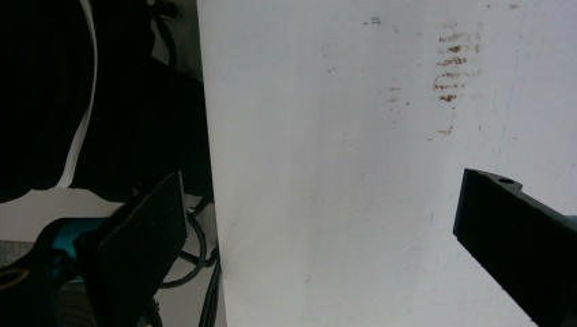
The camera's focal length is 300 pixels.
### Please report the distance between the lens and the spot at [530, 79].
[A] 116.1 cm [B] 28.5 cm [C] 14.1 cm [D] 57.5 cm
B

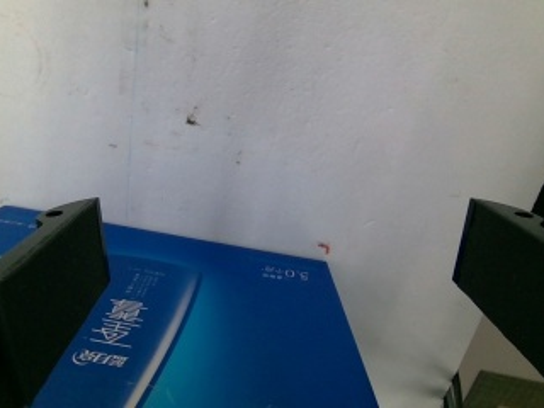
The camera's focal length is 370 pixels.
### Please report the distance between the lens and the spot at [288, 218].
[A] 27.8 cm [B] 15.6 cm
A

